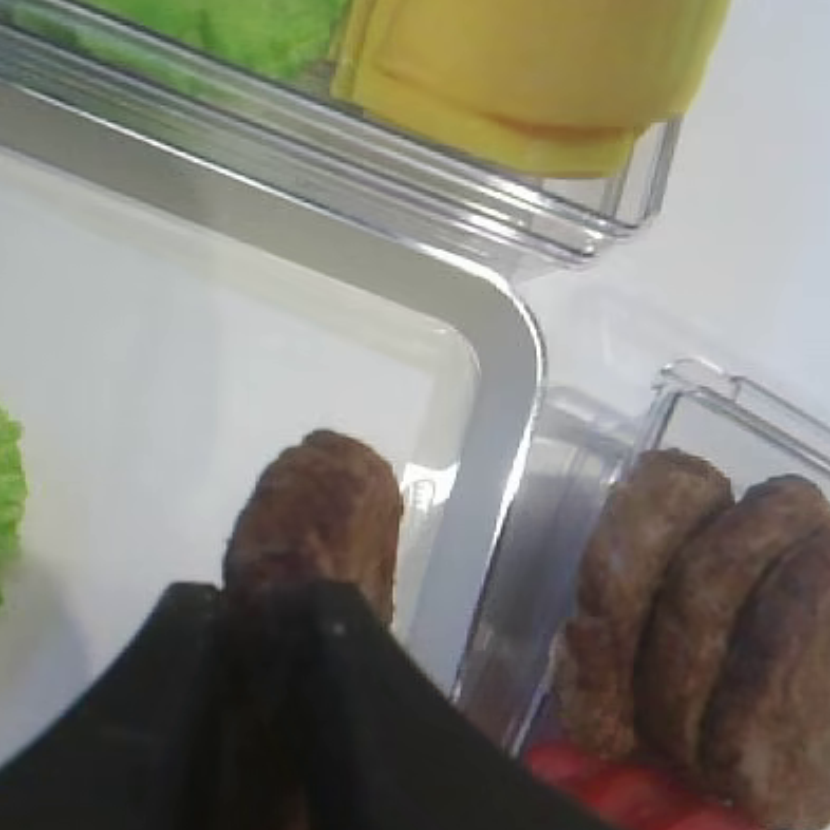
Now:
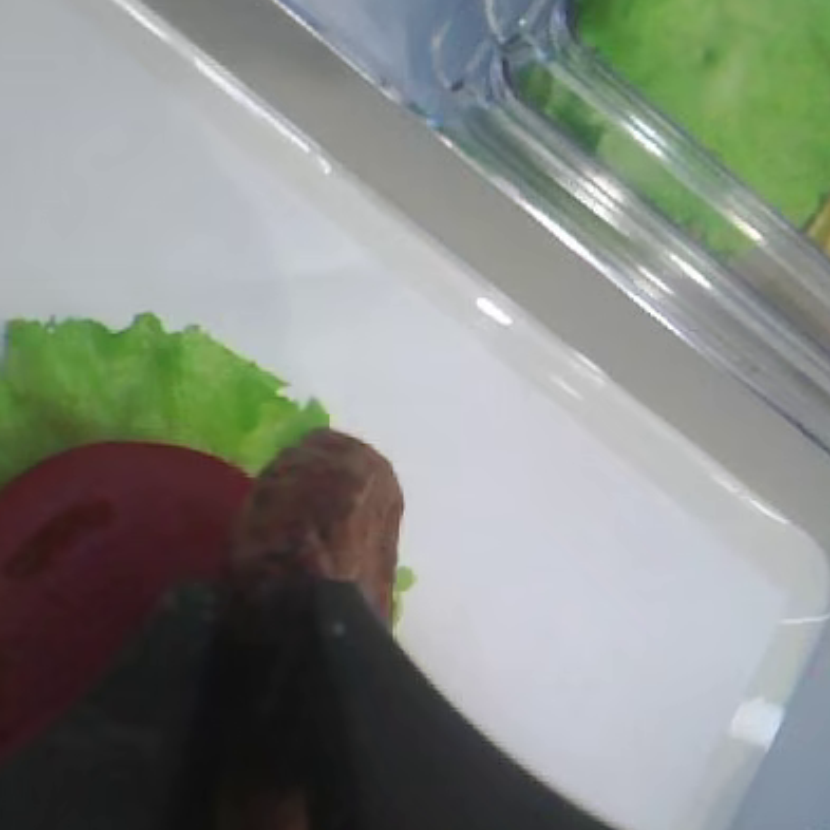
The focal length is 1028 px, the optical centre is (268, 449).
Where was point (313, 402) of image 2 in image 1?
out of view
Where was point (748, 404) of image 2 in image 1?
[326, 218]
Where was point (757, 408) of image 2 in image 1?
[334, 220]
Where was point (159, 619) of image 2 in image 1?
on the gripper
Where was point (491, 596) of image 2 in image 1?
[147, 437]
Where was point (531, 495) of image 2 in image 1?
[164, 345]
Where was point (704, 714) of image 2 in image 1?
hidden
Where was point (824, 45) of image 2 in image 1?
out of view
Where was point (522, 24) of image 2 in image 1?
out of view
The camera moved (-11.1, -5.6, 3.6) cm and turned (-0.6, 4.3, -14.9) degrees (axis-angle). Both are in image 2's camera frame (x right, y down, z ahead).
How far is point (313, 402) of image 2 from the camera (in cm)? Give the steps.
Same point in image 1: out of view, so can't triangulate
Estimated depth ~ 22.0 cm
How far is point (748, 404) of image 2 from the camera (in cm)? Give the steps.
Same point in image 1: (326, 218)
Lens distortion: small
Corrected for the turn = (326, 218) rotated by (0.6, -4.3, 14.9) degrees = (308, 220)
Disparity in x = 308 - 748 = -440 px
Pixels from centre = 308 - 268 = 40 px
Depth = (focal length * move right - pixels from centre * move ahead) / disparity = (1028 * (-11.1) - 40 * 3.6) / (-440) = (-11410.8 - 144) / (-440) = -11554.8 / (-440) = 26.3 cm
